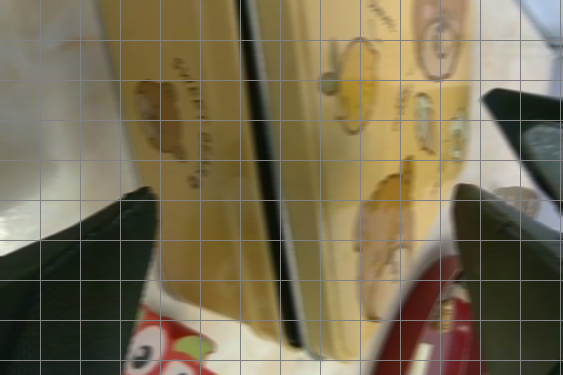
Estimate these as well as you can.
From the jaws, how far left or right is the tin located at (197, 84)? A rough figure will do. left: 0.03 metres
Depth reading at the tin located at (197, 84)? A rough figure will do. about 0.15 metres
